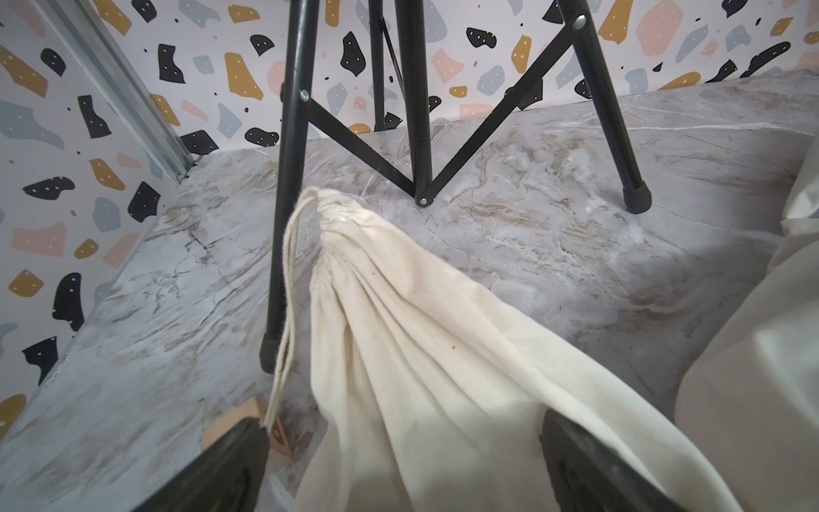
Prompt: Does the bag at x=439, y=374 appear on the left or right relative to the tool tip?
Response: Right

